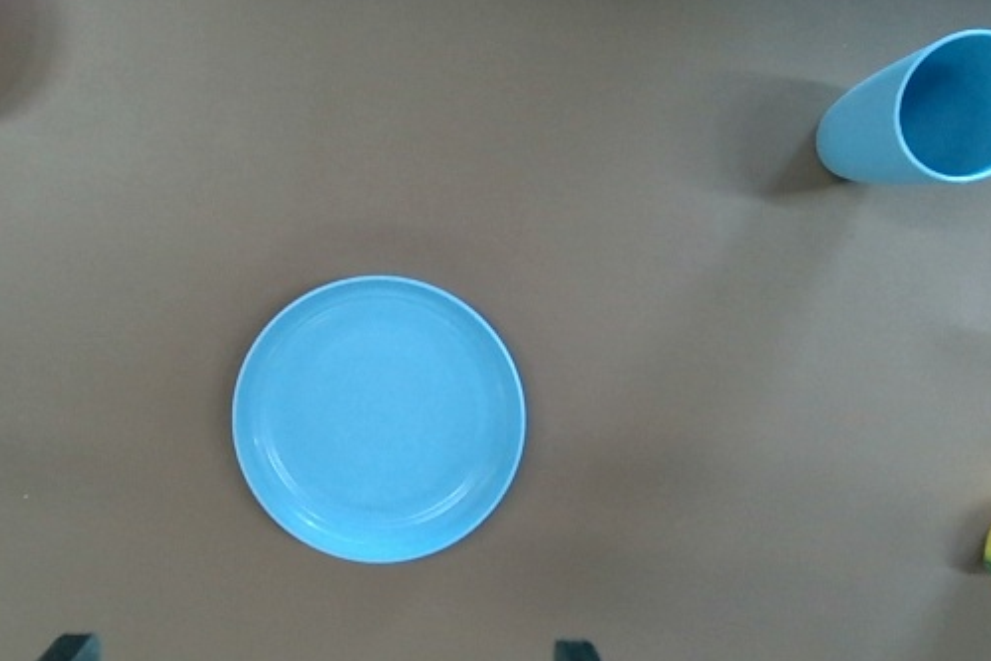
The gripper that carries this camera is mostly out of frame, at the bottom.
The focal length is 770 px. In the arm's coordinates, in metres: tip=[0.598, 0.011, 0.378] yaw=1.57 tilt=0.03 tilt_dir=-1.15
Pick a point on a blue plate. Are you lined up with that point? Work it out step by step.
Blue plate: at (376, 396)
Going straight down, the gripper lands at: (378, 394)
Error right in the image ≈ -0.001 m
Error up in the image ≈ -0.001 m
Image right, in the arm's axes = (cos(yaw), sin(yaw)) = (cos(1.57), sin(1.57)) = (0.001, 1.000)
Image up, in the arm's axes = (-sin(yaw), cos(yaw)) = (-1.000, 0.001)
Move = error right × image right + error up × image up = -0.001 × (0.001, 1.000) + (-0.001) × (-1.000, 0.001) = (0.001, -0.001) m
Goal = tip + move = (0.598, 0.011) + (0.001, -0.001) = (0.599, 0.010) m
Distance to move = √(0.001² + (-0.001)²) = 0.001 m
Lined up (within 0.02 m)? 0.001 < 0.02, so yes
